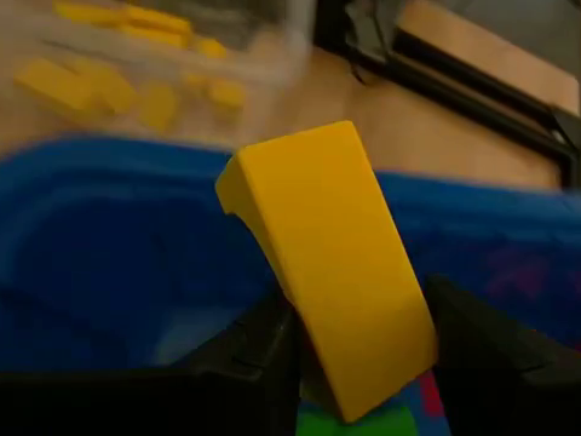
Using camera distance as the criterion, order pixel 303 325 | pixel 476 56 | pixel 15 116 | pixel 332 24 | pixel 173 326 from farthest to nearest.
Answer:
1. pixel 476 56
2. pixel 332 24
3. pixel 15 116
4. pixel 173 326
5. pixel 303 325

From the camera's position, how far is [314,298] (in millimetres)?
82

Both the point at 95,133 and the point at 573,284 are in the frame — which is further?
the point at 573,284

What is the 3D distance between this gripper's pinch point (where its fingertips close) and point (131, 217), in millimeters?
116

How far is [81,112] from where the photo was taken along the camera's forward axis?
1.206ft

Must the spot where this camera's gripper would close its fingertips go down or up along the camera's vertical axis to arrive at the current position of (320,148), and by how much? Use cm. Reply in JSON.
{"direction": "up", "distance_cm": 3.4}

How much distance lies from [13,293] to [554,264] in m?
0.263

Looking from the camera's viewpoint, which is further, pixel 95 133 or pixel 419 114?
pixel 419 114

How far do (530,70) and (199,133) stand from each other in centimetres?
49.2

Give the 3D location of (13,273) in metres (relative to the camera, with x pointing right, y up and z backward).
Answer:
(-0.102, -0.020, -0.154)

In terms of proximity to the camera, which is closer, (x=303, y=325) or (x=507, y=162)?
(x=303, y=325)

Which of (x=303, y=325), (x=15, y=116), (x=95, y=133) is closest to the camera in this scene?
(x=303, y=325)

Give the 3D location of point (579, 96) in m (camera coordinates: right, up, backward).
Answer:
(0.458, 0.194, -0.579)

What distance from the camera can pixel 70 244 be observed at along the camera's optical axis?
17.5 centimetres

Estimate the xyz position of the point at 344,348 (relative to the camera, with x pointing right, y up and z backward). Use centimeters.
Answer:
(1.2, -2.8, -8.2)

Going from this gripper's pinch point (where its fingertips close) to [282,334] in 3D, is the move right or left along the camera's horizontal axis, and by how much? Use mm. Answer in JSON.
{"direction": "left", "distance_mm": 22}

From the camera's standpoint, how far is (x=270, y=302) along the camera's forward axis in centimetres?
8.4

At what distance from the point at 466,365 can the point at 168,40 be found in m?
0.420

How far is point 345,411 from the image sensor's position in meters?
0.083

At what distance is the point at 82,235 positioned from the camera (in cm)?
17.7

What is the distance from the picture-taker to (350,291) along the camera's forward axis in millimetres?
83

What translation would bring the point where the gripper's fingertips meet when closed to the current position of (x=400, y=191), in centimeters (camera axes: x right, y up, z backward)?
(2.9, 3.1, -6.8)

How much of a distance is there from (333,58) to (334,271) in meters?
0.446

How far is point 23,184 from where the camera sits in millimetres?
152

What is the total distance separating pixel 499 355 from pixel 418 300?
2.7 centimetres

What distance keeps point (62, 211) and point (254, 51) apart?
0.352 m

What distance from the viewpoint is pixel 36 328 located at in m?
0.171
